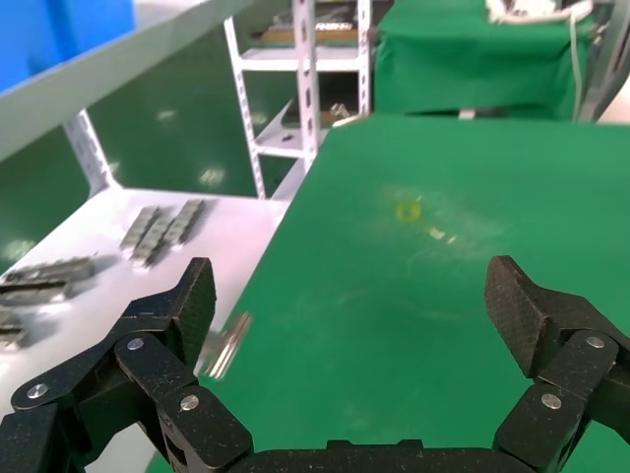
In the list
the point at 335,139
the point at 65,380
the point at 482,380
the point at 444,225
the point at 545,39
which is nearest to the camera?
the point at 65,380

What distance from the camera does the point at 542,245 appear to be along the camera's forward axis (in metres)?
0.51

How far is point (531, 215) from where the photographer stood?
21.67 inches

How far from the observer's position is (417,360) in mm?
402

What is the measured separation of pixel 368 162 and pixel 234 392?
413mm

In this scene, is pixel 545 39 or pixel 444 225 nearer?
pixel 444 225

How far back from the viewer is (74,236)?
2.568 feet

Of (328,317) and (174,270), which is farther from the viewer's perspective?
(174,270)

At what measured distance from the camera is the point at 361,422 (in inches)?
14.20

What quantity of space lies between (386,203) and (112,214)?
54.6 cm

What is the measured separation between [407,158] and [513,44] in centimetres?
83.5

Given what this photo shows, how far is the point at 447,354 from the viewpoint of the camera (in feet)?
1.33

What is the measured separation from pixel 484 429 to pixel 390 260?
210mm

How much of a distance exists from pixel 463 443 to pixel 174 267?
0.52 meters

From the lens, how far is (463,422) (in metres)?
0.35

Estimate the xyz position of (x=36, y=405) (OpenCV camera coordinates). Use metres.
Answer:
(-0.058, 0.035, 0.089)

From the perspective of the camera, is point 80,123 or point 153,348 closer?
point 153,348

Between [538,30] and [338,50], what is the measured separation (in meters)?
0.66

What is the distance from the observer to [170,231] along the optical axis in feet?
2.51

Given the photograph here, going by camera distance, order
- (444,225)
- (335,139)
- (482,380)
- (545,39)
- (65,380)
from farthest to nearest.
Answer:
(545,39) > (335,139) > (444,225) > (482,380) > (65,380)

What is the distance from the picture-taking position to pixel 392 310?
449mm

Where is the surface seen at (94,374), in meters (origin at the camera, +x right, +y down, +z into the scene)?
(-0.052, 0.033, 0.101)

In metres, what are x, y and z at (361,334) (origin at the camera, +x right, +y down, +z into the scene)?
(0.047, 0.098, 0.428)
